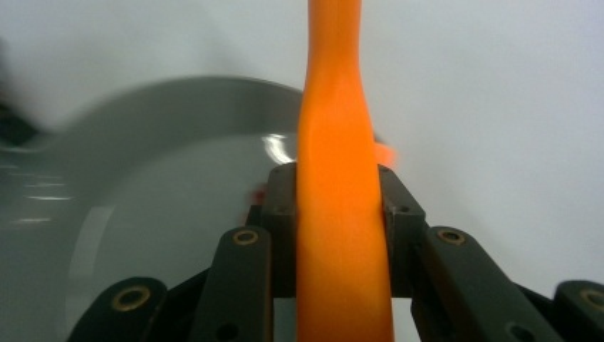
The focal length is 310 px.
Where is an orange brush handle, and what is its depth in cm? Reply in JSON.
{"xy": [342, 287], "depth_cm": 7.3}
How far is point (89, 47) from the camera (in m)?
0.216
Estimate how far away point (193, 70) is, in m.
0.202
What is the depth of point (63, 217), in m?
0.159
